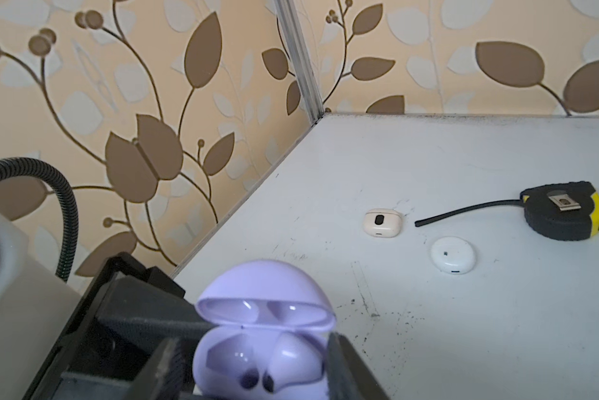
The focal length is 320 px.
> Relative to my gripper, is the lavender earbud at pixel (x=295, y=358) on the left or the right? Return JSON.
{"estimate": "right"}
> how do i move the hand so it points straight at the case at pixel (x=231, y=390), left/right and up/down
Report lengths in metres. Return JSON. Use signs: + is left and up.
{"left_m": 0.01, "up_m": -0.02}
